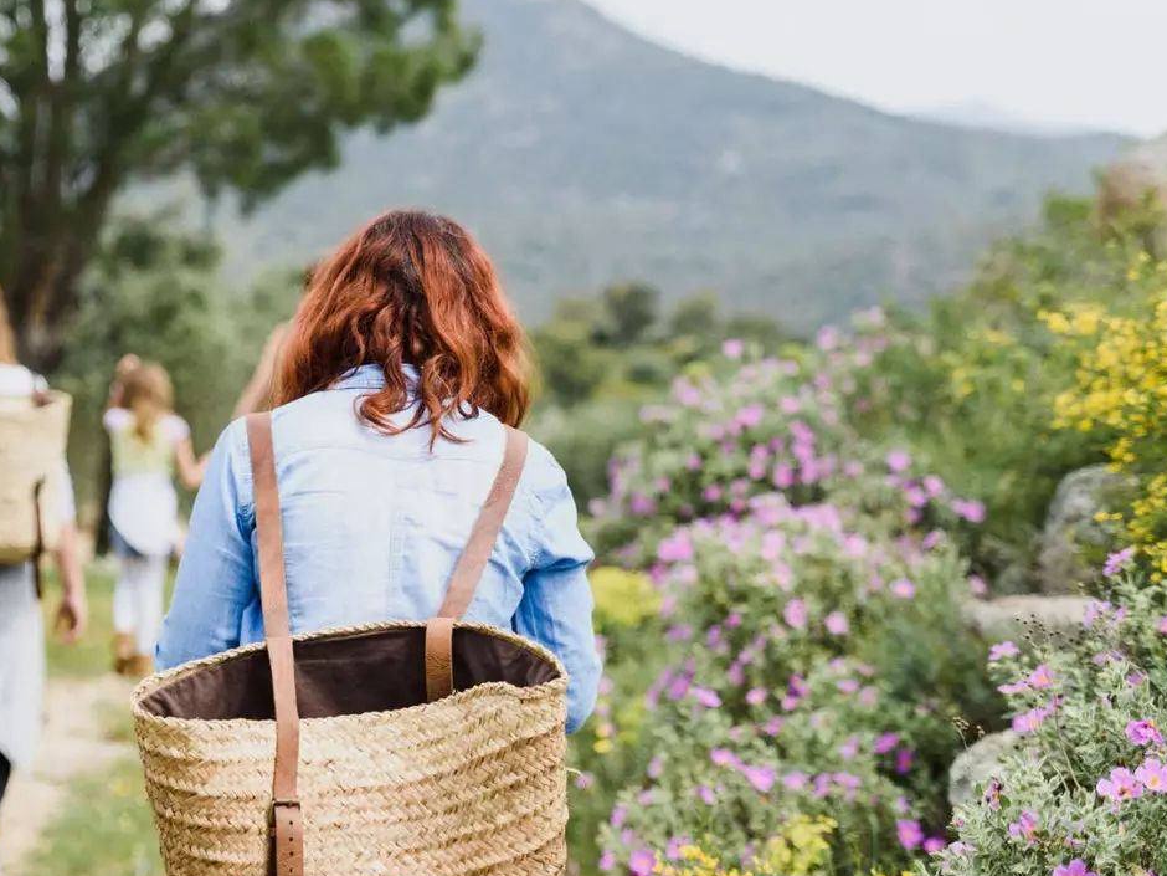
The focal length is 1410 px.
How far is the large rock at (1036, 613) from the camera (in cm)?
409.0
